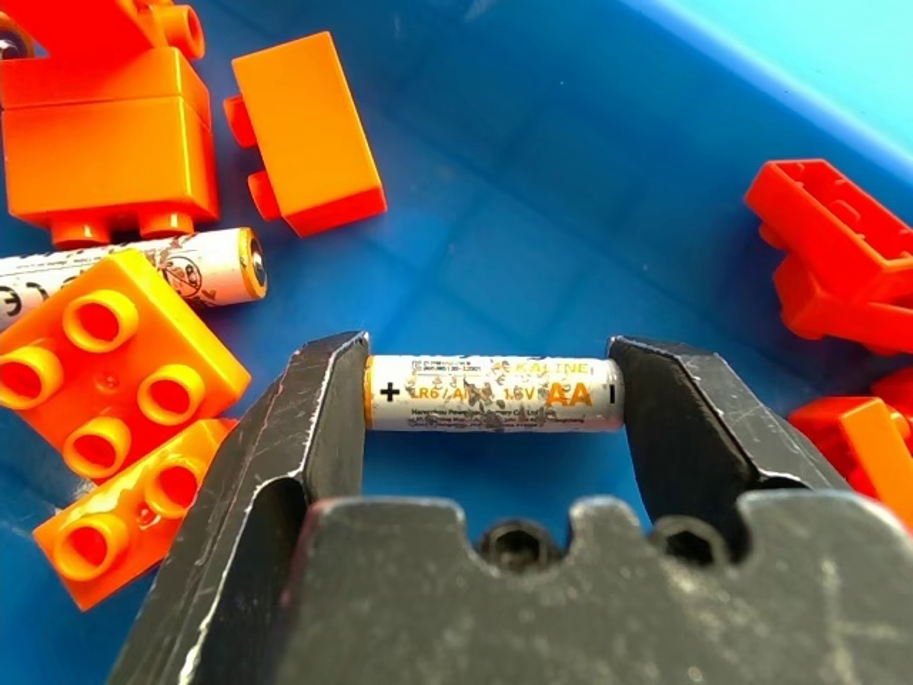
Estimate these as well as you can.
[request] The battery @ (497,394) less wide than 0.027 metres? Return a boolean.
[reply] true
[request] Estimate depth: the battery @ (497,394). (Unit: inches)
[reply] 4.1 inches
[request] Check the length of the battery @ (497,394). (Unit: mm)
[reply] 48 millimetres
